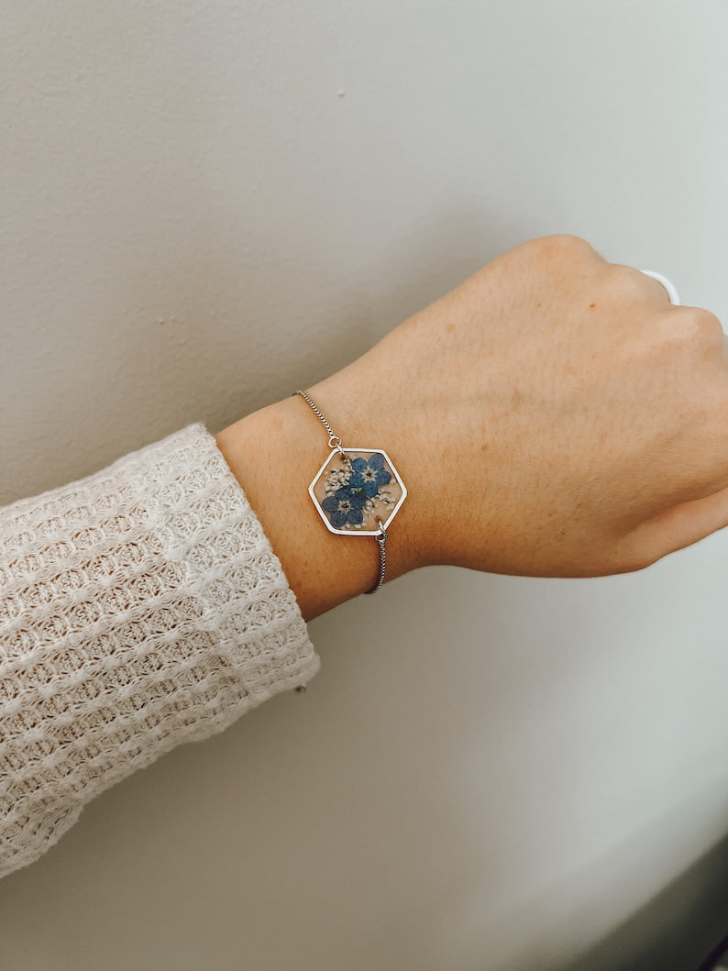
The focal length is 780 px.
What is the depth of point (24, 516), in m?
0.185
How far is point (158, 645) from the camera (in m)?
0.185
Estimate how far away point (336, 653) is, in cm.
26.8
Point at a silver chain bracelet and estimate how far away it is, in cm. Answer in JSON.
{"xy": [356, 491], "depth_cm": 20.0}
